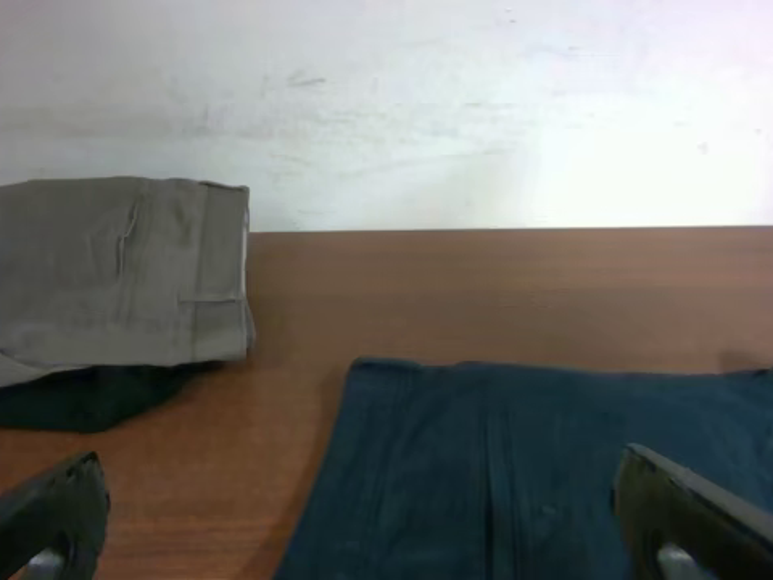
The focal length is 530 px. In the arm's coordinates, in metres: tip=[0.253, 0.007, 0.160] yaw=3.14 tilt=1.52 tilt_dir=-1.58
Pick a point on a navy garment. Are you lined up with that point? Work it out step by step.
Navy garment: at (464, 480)
Where the gripper would land, going straight down: below the image
Error right in the image ≈ 0.061 m
Error up in the image ≈ 0.148 m
Image right, in the arm's axes = (cos(yaw), sin(yaw)) = (cos(3.14), sin(3.14)) = (-1.000, 0.002)
Image up, in the arm's axes = (-sin(yaw), cos(yaw)) = (-0.002, -1.000)
Move = error right × image right + error up × image up = 0.061 × (-1.000, 0.002) + 0.148 × (-0.002, -1.000) = (-0.061, -0.148) m
New position = tip + move = (0.253, 0.007) + (-0.061, -0.148) = (0.192, -0.141) m
Length of the move = √((-0.061)² + (-0.148)²) = 0.160 m
Lined up (within 0.02 m)? 0.160 ≥ 0.02, so no
